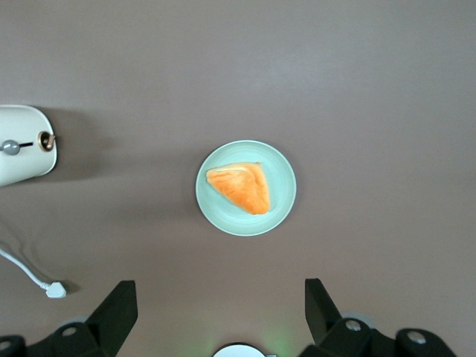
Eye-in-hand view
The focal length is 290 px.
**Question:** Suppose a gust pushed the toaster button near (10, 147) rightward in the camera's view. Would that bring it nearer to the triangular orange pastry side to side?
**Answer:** yes

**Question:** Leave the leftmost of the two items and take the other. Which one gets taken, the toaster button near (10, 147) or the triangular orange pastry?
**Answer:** the triangular orange pastry

